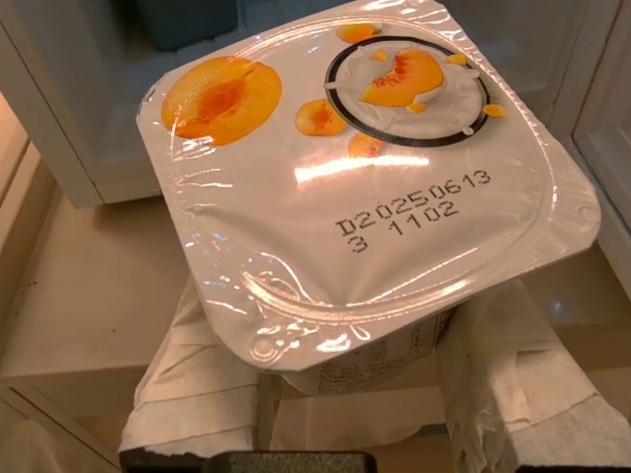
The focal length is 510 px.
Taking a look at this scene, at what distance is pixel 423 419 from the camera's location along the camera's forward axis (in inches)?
25.80

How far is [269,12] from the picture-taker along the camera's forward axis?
0.45 meters

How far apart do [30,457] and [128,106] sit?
1.660 ft

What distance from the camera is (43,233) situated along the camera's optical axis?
37.3cm

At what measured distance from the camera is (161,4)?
385mm

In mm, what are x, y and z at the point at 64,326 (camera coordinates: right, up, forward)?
(-161, -57, 323)

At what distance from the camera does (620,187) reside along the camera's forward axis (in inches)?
11.12

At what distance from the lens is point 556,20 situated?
1.059 feet

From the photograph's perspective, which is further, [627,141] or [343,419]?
[343,419]

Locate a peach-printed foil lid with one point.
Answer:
(366, 181)

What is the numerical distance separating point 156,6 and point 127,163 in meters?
0.13

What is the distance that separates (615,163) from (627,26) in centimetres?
7.3

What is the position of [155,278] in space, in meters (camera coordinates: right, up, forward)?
(-0.107, -0.028, 0.341)

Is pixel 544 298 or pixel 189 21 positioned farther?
pixel 189 21

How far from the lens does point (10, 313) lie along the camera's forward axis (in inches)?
13.04

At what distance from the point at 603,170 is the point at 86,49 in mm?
333

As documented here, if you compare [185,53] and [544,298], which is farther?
[185,53]

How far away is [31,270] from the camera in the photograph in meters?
0.35
